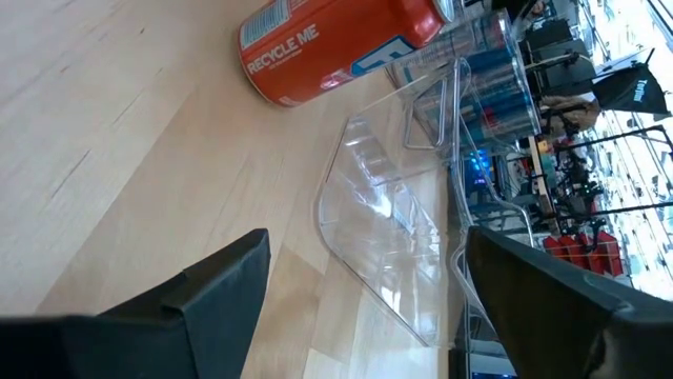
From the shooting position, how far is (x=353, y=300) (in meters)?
0.263

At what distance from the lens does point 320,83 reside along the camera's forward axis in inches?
8.20

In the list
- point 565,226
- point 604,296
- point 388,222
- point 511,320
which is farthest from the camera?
point 565,226

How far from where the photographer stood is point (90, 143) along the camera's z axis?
0.140 m

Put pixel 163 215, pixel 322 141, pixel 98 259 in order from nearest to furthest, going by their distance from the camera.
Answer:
pixel 98 259 < pixel 163 215 < pixel 322 141

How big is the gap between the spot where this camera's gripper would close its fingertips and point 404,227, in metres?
0.268

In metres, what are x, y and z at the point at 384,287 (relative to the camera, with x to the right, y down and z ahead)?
(0.046, 0.087, 0.304)

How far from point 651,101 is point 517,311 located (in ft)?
11.287

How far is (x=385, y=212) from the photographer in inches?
13.34

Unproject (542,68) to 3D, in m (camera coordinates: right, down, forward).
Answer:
(2.044, -1.172, 3.298)

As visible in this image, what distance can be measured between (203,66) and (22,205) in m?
0.114

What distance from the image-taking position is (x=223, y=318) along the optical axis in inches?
2.88

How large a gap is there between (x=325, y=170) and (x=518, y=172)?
3508mm

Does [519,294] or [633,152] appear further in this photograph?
[633,152]

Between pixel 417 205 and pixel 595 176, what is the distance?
3781mm

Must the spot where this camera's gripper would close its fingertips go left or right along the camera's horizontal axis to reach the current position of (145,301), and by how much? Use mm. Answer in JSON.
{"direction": "left", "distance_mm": 45}

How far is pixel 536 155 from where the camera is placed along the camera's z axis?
120.92 inches

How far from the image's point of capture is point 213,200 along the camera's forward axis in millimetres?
181

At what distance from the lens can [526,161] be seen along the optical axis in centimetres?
324.9

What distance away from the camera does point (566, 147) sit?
10.295ft

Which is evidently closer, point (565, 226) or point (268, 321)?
point (268, 321)

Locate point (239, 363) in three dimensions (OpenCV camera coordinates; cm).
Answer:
(-2.3, 4.3, 8.3)

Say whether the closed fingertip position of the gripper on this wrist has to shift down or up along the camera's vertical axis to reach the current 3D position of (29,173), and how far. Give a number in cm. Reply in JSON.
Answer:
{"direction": "up", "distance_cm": 2.4}

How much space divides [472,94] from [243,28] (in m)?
0.334

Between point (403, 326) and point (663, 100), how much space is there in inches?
129.33

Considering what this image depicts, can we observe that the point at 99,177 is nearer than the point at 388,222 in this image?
Yes

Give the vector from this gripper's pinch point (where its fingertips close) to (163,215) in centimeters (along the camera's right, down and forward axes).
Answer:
(-8.8, -0.7, 4.8)
